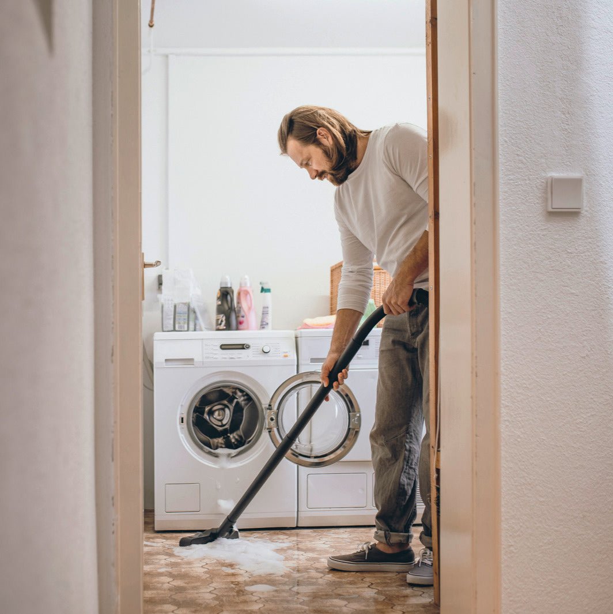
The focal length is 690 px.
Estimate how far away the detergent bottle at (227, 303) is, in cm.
323.6
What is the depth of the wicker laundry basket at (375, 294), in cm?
305.5
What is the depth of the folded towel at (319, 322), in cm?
306.1
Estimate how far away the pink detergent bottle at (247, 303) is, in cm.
326.4
